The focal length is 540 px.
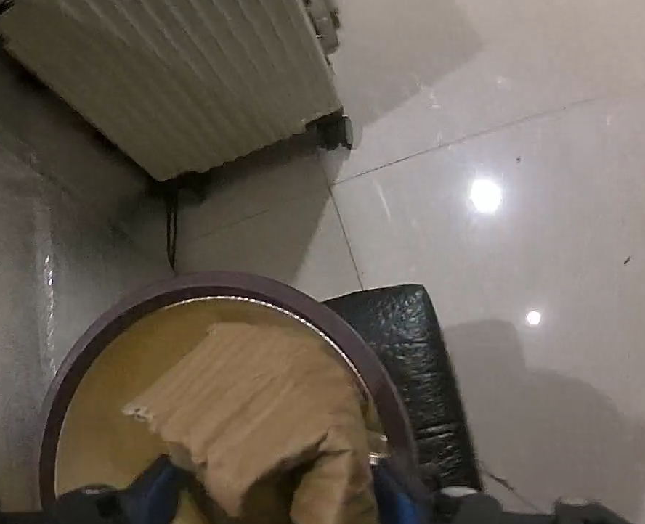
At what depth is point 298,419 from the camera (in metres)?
0.119

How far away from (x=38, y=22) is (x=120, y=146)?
28.2 centimetres

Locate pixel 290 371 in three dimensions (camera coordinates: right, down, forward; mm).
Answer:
(-8, 27, 131)

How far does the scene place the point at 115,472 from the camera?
357mm

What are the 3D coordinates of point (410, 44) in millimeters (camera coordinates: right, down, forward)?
(170, -415, 960)

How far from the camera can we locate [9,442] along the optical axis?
1.267 ft

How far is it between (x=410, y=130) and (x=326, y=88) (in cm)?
17.6

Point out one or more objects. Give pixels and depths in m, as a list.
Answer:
- ribbed white suitcase (183, 42): 0.639 m
- black textured mat (421, 383): 0.519 m

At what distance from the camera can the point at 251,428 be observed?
0.118 m

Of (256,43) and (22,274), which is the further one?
(256,43)

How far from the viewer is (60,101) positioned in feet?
2.258

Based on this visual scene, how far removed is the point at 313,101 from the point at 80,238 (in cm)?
40.8

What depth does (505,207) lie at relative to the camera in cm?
80.8

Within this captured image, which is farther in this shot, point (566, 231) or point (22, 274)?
point (566, 231)

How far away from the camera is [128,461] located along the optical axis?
1.216ft

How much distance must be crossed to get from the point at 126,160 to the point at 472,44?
651 millimetres

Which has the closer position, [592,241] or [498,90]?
[592,241]

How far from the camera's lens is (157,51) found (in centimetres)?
63.8
